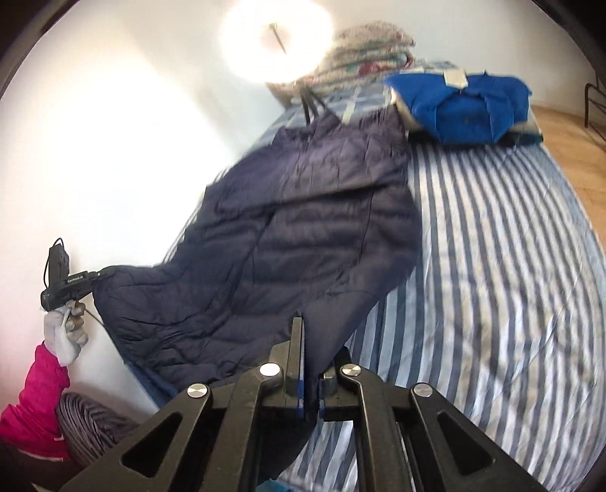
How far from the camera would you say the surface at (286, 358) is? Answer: 0.086 metres.
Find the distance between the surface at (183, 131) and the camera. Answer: 0.521 metres.
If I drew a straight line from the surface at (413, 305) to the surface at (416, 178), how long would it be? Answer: 0.227 metres.
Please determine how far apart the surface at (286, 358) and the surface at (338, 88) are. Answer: 1.251 metres.
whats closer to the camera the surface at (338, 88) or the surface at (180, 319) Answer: The surface at (180, 319).
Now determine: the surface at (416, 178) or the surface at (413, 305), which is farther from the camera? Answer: The surface at (416, 178).
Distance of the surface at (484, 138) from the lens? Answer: 0.267 metres.
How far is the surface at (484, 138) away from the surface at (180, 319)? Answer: 0.601 metres.
